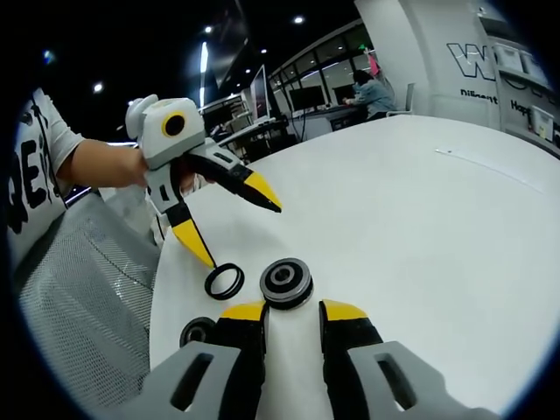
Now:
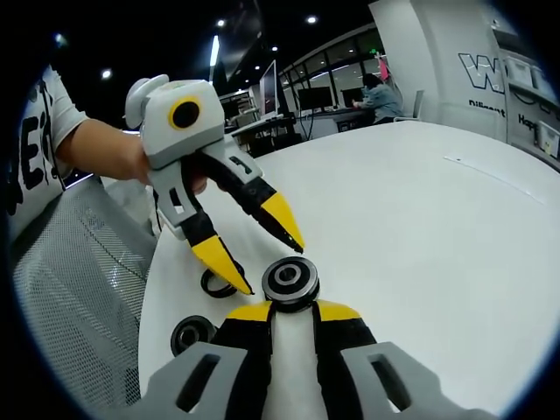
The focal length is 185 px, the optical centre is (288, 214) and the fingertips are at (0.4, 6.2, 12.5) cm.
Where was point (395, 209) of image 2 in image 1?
[384, 206]
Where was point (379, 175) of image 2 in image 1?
[369, 173]
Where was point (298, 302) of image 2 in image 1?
[292, 301]
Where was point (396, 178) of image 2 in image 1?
[387, 175]
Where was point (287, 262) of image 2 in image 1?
[282, 263]
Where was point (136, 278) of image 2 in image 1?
[142, 288]
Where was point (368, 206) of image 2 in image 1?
[359, 205]
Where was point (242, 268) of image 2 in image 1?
[242, 271]
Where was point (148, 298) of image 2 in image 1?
[155, 305]
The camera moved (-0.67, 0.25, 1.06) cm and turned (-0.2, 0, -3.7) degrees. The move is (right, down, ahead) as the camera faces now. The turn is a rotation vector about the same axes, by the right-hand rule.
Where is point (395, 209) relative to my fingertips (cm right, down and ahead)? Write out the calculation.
In image 1: (384, 206)
Lens distortion: too large to triangulate
Depth by eye ≈ 18.6 cm
Right of the camera ≈ 12.1 cm
Down from the camera ≈ -0.5 cm
Offset = (right, down, depth) − fingertips = (12.1, -0.5, 18.6) − (0.4, 6.2, 12.5) = (11.7, -6.7, 6.1) cm
Between the fingers? no
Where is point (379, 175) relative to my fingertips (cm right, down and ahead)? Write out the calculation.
In image 1: (369, 173)
Lens distortion: small
Corrected for the turn = (369, 173) rotated by (0.2, 0, 3.7) degrees = (372, 178)
Parallax in x = 372 − 379 = -7 px, too small to triangulate
Depth by eye ≈ 26.9 cm
Right of the camera ≈ 14.6 cm
Down from the camera ≈ -6.3 cm
Offset = (right, down, depth) − fingertips = (14.6, -6.3, 26.9) − (0.4, 6.2, 12.5) = (14.2, -12.5, 14.4) cm
Between the fingers? no
